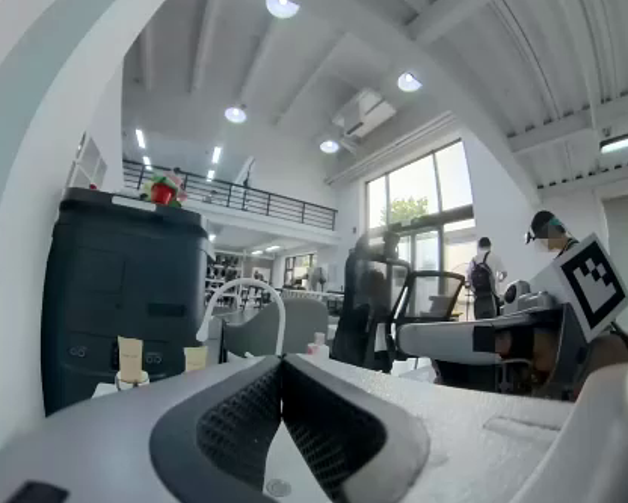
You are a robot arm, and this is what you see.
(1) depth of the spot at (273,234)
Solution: Depth: 6.509 metres.
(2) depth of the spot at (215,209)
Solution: Depth: 5.484 metres.
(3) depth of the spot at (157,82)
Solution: Depth: 4.125 metres.
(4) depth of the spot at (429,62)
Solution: Depth: 1.288 metres.
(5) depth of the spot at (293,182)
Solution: Depth: 6.689 metres.
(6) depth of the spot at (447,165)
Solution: Depth: 4.920 metres.
